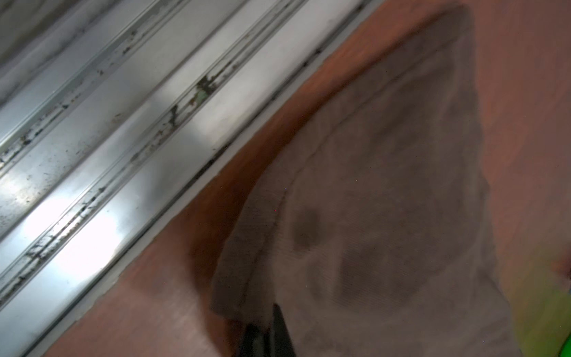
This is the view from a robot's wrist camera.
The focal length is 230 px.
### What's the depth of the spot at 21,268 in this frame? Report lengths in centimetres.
Its depth is about 9.1 cm.

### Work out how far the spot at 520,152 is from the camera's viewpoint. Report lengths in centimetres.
Estimated at 23.6 cm.

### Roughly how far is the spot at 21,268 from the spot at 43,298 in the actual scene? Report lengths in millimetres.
approx 16 mm

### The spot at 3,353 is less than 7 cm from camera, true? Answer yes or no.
no

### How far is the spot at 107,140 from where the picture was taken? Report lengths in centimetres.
It's about 10.0 cm away.

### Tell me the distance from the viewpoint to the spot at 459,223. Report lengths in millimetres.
It's 164 mm away.

